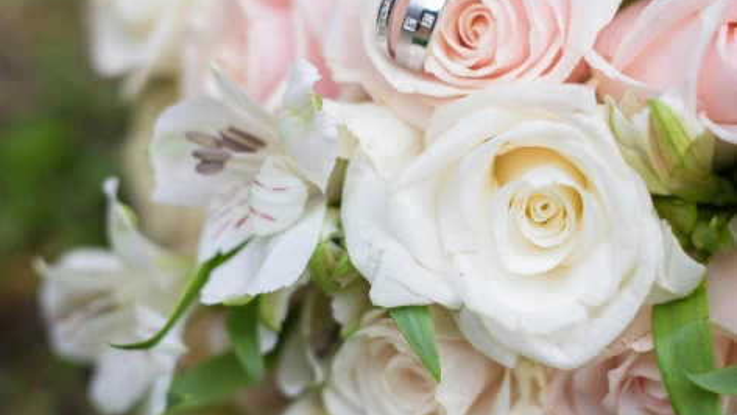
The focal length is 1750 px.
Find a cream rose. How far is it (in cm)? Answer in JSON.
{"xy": [516, 227], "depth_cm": 30.7}
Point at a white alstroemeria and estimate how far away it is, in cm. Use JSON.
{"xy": [250, 181], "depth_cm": 33.9}
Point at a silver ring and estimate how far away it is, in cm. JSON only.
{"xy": [424, 13], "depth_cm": 31.2}
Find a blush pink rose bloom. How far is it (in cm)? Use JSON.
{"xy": [482, 5], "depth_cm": 31.8}
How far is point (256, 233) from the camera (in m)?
0.33
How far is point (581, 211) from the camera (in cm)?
30.7
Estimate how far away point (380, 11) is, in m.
0.32
